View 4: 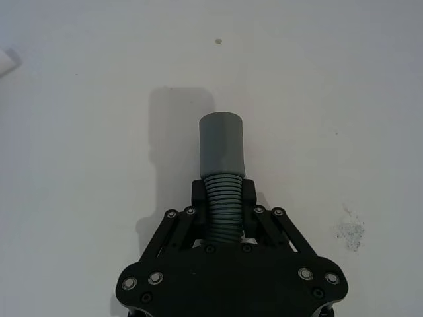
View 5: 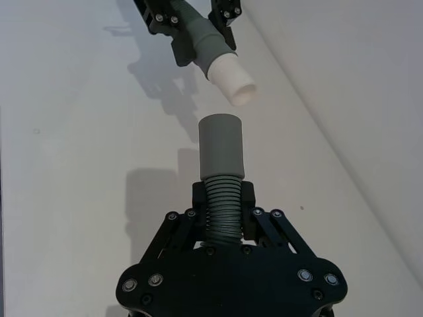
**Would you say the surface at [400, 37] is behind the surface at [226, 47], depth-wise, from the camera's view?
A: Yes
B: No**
A: Yes

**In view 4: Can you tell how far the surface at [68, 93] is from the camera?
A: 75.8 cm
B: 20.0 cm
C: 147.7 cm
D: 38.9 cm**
B: 20.0 cm

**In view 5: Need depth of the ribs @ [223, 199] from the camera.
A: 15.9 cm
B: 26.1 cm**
A: 15.9 cm

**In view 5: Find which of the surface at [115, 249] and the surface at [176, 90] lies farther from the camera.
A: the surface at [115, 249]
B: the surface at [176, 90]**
B: the surface at [176, 90]

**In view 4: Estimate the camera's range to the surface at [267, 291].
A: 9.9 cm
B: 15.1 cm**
A: 9.9 cm

